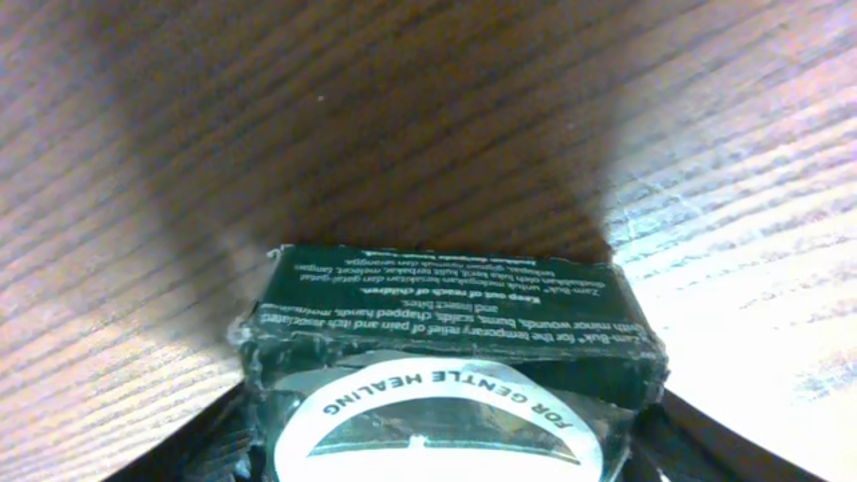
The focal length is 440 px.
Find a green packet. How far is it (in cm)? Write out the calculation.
Pixel: (459, 367)
Opposite edges: (244, 362), (666, 362)
Apparent size = 666 − 244 = 422 px
True size ≈ 6.1 cm
Distance from the camera = focal length × true size ÷ apparent size = 440 × 6.1 ÷ 422 = 6.4 cm
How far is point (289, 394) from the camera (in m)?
0.064
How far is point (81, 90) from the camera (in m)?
0.068
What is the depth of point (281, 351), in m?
0.061
